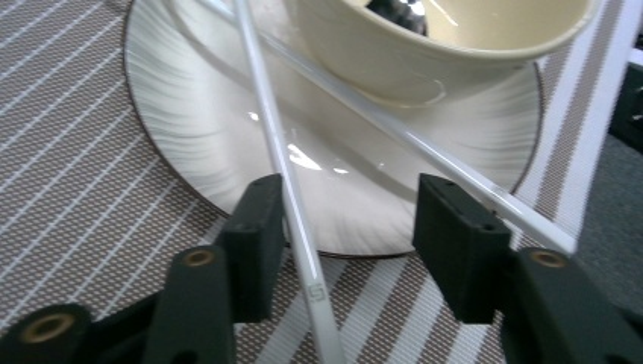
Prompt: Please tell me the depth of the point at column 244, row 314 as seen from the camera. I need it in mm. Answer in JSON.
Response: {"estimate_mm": 72}

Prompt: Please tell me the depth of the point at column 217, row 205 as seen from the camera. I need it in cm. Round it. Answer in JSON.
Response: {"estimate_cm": 11}

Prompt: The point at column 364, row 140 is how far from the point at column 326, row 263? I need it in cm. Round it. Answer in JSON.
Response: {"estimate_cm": 6}

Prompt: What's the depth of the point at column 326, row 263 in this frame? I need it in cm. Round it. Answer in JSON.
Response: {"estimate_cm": 14}

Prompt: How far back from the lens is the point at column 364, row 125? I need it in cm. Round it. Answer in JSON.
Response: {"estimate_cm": 16}

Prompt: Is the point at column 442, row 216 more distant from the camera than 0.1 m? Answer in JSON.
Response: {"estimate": false}

